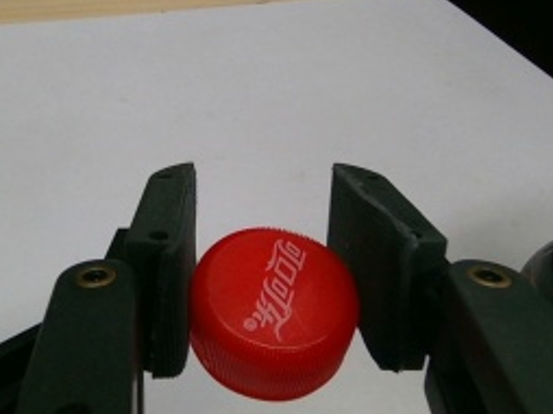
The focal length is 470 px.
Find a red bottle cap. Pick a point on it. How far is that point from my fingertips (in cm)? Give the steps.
Where the fingertips would meet: pixel (271, 232), depth ≈ 11.4 cm
Red bottle cap: pixel (271, 310), depth ≈ 8.3 cm
Ahead = object depth − fingertip depth = 8.3 − 11.4 = -3.1 cm
Right of the fingertips ≈ -0.3 cm
Down from the fingertips ≈ 1.2 cm
Distance = √(ahead² + right² + down²) = √((-3.1)² + (-0.3)² + 1.2²) = 3.3 cm
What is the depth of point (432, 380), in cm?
7.7
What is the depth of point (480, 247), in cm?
32.9
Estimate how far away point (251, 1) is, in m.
0.512
